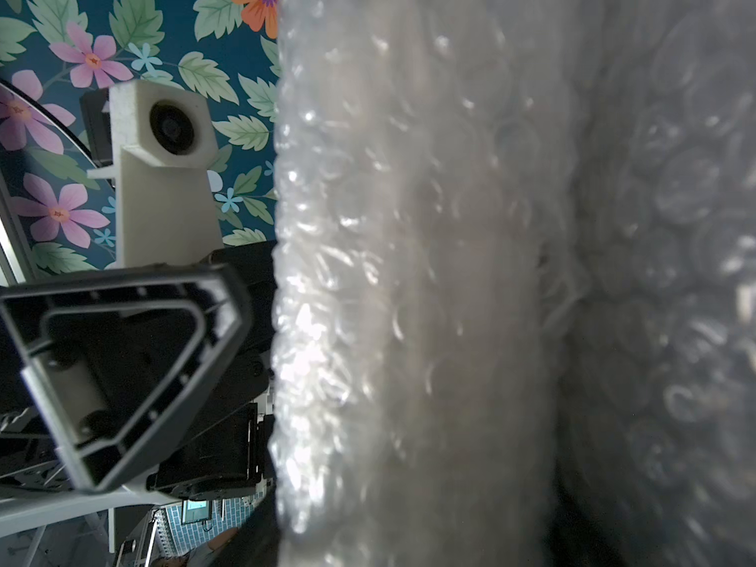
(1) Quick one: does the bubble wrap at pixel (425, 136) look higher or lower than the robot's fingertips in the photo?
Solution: Higher.
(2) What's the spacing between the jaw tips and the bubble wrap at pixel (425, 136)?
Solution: 85 mm.
